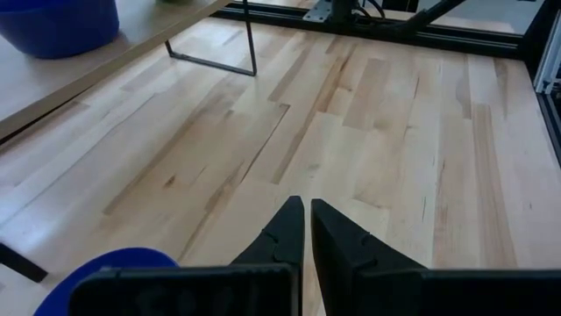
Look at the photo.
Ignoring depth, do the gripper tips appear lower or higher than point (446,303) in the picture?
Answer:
Higher.
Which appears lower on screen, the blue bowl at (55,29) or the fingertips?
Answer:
The fingertips.
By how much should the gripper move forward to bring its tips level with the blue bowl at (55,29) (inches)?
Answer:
About 6.9 in.
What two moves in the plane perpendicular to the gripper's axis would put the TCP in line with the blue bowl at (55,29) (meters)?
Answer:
0.211 m to the left; 0.080 m up.
